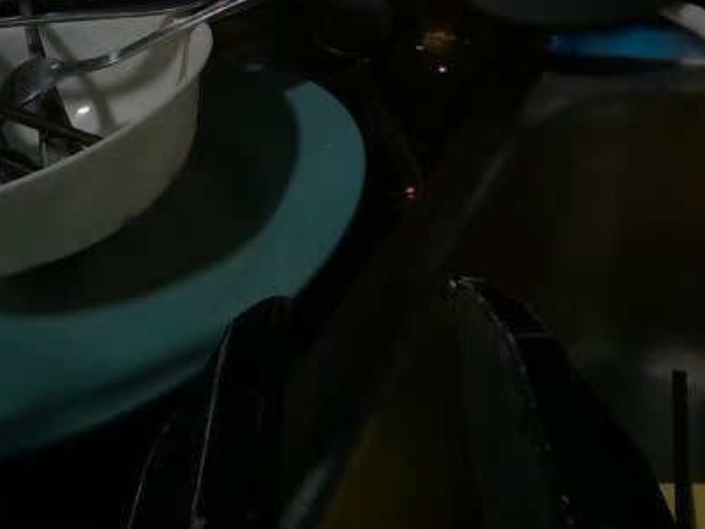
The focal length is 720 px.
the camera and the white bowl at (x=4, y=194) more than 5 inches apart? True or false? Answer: True
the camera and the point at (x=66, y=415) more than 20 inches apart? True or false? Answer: False
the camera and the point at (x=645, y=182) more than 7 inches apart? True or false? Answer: True
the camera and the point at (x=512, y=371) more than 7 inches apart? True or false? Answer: False
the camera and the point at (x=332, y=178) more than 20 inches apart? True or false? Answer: False
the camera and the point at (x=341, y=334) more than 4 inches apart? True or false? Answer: True
